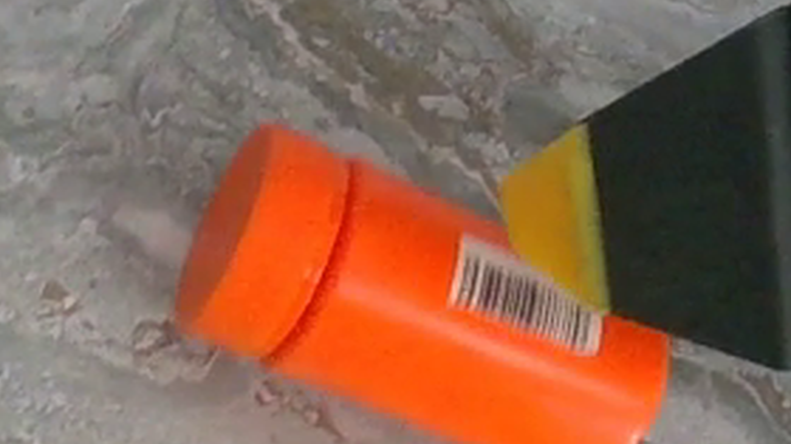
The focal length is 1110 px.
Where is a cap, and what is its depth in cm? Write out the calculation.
Position in the image: (264, 247)
Edges: (223, 346), (306, 138)
Size in pixels = √((306 - 223)² + (346 - 138)²) = 224 px
Real size ≈ 4.8 cm
Distance = focal length × real size / size in pixels = 1110 × 4.8 / 224 = 23.8 cm
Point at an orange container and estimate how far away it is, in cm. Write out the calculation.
Position in the image: (388, 298)
Edges: (205, 219), (658, 402)
Size in pixels = √((658 - 205)² + (402 - 219)²) = 489 px
Real size ≈ 11.4 cm
Distance = focal length × real size / size in pixels = 1110 × 11.4 / 489 = 25.9 cm
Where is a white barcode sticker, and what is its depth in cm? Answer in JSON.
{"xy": [501, 289], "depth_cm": 24.6}
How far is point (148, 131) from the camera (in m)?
0.28
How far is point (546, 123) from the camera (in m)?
0.34
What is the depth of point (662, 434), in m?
0.33
